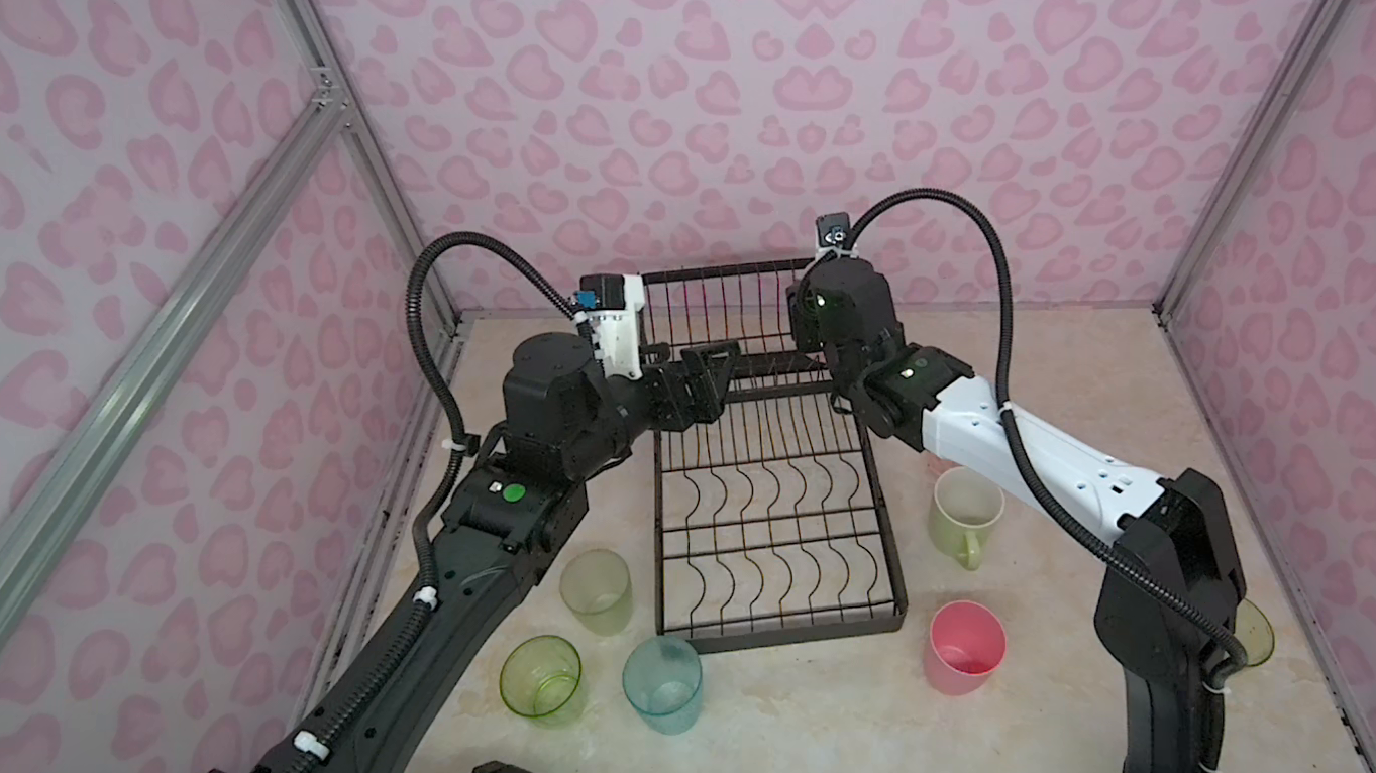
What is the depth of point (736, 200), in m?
1.107
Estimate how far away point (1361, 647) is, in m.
0.883
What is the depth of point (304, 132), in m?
0.873
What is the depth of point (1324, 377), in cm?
94.4
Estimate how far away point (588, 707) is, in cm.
84.4
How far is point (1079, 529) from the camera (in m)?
0.477
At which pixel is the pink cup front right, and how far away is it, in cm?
(966, 643), 85.9 cm
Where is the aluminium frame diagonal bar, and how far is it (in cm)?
(321, 122), 88.6 cm
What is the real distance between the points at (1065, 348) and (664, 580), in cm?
71.9
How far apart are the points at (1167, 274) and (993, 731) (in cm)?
78.4
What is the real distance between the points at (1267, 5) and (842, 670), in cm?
93.1
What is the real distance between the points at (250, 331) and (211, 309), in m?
0.116
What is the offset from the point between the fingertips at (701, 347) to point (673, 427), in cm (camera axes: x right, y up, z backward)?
-1.6, -7.2, 8.2
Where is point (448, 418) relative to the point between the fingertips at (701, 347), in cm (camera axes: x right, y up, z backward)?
-18.1, -6.0, 15.5
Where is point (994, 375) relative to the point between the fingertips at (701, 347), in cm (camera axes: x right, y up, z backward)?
25.1, -2.8, 12.2
